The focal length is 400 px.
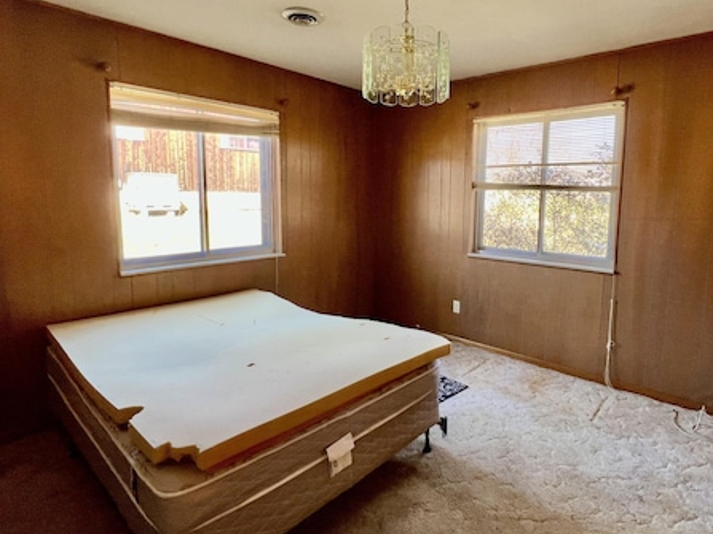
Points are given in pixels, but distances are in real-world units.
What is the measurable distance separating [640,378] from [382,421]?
204 cm

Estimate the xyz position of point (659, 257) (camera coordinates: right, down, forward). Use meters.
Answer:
(2.06, -0.06, 2.46)

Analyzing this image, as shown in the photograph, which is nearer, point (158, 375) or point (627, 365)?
point (158, 375)

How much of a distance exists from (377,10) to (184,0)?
1.04 metres

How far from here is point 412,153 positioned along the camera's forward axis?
12.5 ft

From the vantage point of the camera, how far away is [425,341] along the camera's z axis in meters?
2.19

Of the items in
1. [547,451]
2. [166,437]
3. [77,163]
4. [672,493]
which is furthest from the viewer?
[77,163]

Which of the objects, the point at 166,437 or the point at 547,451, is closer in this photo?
the point at 166,437

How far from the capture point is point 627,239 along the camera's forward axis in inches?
102

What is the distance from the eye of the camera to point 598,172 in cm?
270

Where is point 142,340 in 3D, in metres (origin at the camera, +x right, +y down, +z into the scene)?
(-1.11, 0.38, 2.34)

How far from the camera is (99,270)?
2725 millimetres

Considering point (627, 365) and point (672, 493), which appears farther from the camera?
point (627, 365)

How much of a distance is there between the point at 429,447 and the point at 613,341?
1.60 meters

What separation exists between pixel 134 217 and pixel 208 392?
1677 millimetres

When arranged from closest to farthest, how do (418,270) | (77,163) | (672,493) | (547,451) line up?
(672,493) < (547,451) < (77,163) < (418,270)

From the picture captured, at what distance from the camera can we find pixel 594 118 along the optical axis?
2682 millimetres

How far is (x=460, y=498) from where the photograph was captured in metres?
1.87

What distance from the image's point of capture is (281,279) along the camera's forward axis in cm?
364

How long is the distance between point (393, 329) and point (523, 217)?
1585 millimetres

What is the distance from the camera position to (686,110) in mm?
2238

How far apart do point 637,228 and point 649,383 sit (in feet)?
3.55

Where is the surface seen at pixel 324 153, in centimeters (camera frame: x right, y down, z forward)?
(-26, -107, 373)
